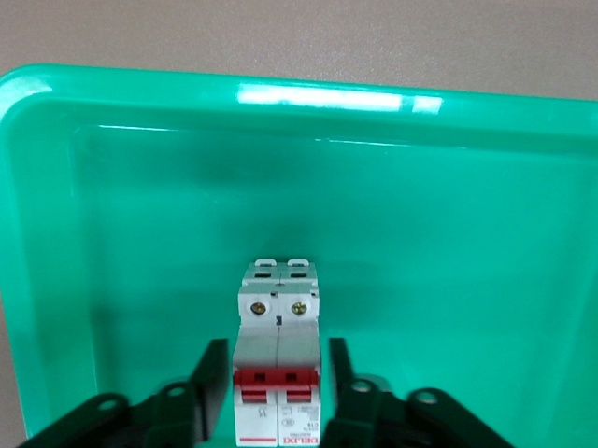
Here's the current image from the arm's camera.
Is the circuit breaker at (279, 374) further back in the scene than the surface at (250, 124)?
No
Distance of the surface at (446, 130) from the lens? Measure in m. Number only.
0.163
the depth at the surface at (447, 146)? Measure in m. Number only.
0.180
What distance is the surface at (301, 172) from the camera at? Measure in m. Number only.
0.184
